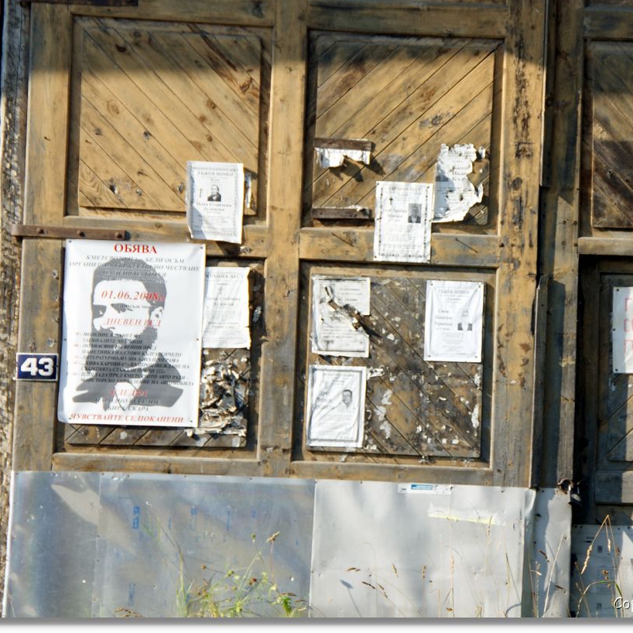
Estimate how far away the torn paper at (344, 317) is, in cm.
1434.0
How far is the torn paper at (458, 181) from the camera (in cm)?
1439.8
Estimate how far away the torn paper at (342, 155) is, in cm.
1438.9
